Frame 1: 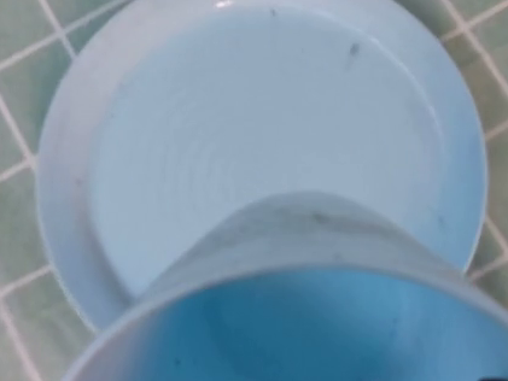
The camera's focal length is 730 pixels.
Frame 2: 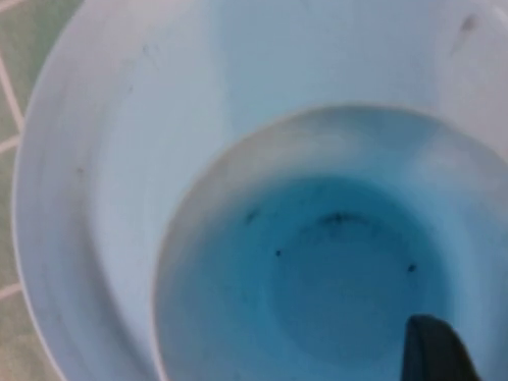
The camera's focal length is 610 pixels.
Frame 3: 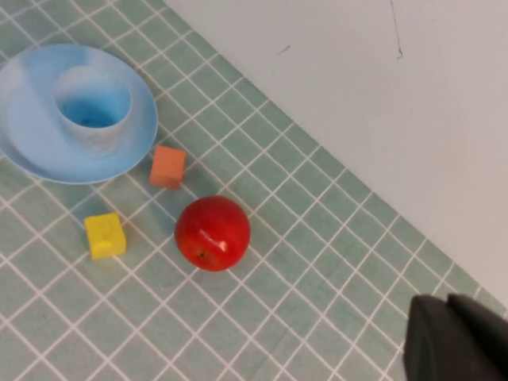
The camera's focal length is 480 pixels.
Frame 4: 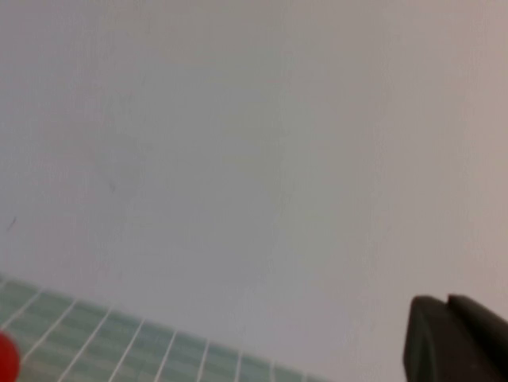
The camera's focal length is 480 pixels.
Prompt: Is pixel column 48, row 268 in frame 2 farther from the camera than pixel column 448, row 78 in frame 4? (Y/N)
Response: N

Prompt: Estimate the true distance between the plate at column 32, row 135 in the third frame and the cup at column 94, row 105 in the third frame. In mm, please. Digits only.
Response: 75

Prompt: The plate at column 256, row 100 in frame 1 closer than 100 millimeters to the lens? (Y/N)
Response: N

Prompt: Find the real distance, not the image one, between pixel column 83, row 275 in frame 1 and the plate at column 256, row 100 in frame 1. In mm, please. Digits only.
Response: 112

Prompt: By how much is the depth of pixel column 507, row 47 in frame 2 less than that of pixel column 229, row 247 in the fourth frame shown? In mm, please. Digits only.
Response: 410

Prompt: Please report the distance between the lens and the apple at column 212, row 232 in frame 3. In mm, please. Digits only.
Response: 496

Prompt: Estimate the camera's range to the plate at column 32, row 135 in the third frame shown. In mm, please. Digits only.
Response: 542

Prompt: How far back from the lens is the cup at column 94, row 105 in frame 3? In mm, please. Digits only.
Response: 559

